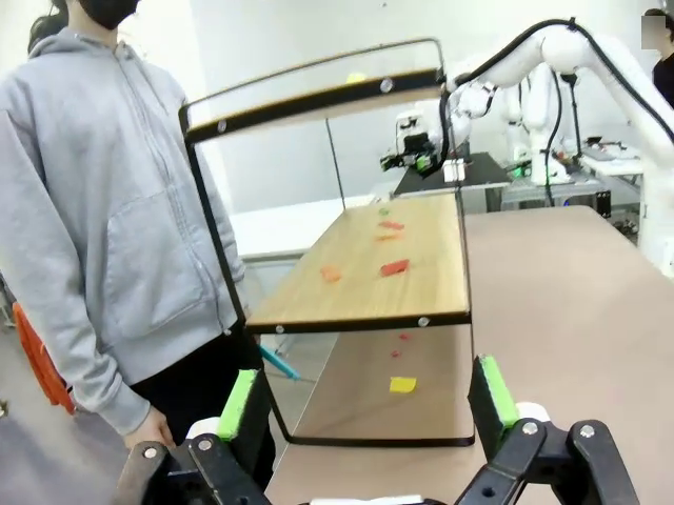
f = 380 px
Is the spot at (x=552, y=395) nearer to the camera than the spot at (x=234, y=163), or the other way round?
The spot at (x=552, y=395).
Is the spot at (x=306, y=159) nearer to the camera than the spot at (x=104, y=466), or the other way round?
The spot at (x=104, y=466).
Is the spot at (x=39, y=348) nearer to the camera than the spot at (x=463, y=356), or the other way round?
The spot at (x=463, y=356).
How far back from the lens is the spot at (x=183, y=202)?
~1.9 ft.
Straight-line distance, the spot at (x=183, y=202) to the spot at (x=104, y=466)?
~5.6 ft.
